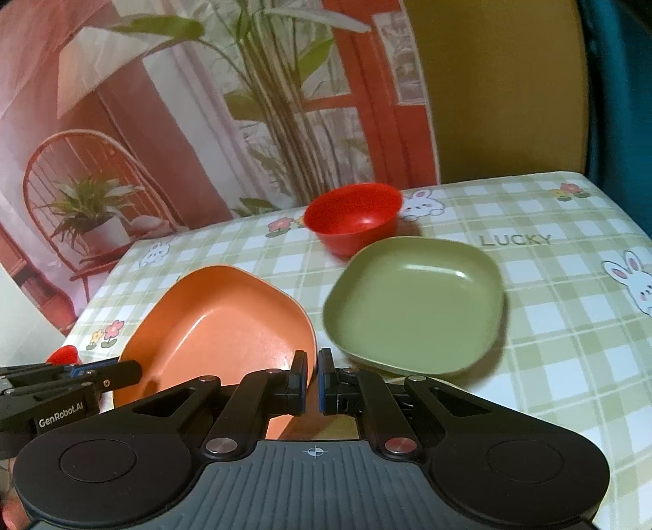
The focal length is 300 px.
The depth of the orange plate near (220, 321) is 0.207 meters.
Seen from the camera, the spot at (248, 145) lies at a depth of 0.469 meters.
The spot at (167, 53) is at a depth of 0.334 meters.
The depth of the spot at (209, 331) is 0.205 meters.
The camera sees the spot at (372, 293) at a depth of 0.299 meters.
